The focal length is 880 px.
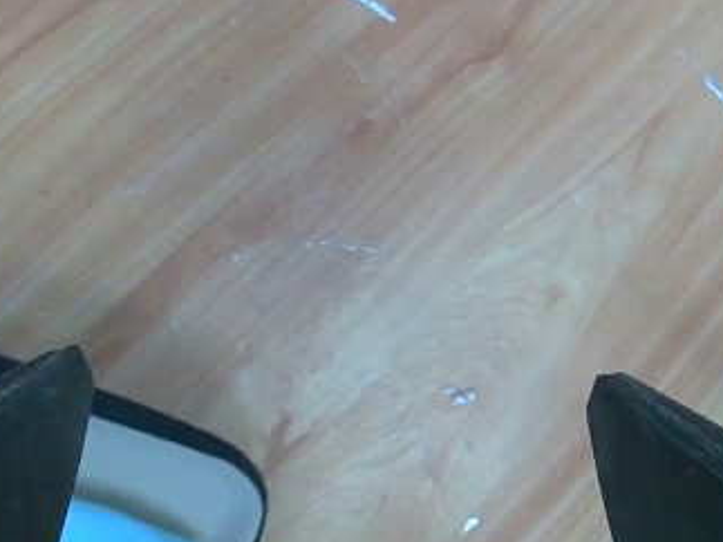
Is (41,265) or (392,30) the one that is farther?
(392,30)

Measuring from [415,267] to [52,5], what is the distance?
5.90 inches

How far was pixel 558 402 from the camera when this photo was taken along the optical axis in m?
0.311

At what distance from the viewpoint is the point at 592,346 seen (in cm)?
31.7

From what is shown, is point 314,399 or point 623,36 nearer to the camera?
point 314,399

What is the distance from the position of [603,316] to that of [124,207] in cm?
17.3

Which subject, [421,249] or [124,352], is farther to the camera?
[421,249]

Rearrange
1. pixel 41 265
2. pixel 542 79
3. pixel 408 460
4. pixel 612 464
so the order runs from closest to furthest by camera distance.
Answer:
1. pixel 612 464
2. pixel 41 265
3. pixel 408 460
4. pixel 542 79

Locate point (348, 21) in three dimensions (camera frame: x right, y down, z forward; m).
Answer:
(-0.005, -0.088, 0.310)

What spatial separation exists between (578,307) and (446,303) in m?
0.050

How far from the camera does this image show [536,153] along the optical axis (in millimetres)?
321

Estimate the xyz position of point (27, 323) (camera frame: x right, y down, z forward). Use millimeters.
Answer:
(-105, 17, 272)

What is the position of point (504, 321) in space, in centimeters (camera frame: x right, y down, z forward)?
(5.0, 1.8, 31.0)

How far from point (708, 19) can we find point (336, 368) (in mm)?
203

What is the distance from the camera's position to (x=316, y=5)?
1.009 feet

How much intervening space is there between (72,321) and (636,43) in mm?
231

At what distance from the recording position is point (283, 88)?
0.988ft

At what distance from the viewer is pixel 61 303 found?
10.83 inches

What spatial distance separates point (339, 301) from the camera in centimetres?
29.7

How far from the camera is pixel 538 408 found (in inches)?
12.17

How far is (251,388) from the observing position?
28.6cm

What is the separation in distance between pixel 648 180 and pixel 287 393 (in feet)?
0.516

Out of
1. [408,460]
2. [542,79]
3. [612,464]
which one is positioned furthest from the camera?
[542,79]
